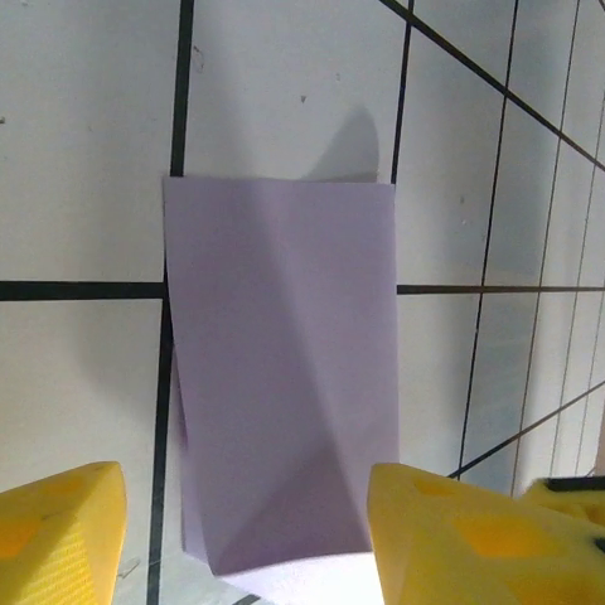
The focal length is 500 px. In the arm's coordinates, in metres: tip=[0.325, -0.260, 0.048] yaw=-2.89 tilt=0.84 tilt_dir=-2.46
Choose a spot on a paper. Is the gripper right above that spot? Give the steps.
Paper: at (282, 267)
Going straight down, the gripper lands at: (132, 430)
Offset right in the picture ≈ 0.053 m
Offset up in the picture ≈ 0.037 m
Picture right, in the arm's axes = (cos(yaw), sin(yaw)) = (cos(-2.89), sin(-2.89)) = (-0.969, -0.249)
Picture up, in the arm's axes = (-sin(yaw), cos(yaw)) = (0.249, -0.969)
Move = offset right × picture right + offset up × picture up = 0.053 × (-0.969, -0.249) + 0.037 × (0.249, -0.969) = (-0.042, -0.049) m
Goal = tip + move = (0.325, -0.260) + (-0.042, -0.049) = (0.283, -0.309) m
Distance to move = √((-0.042)² + (-0.049)²) = 0.065 m
Lined up (within 0.02 m)? 0.065 ≥ 0.02, so no
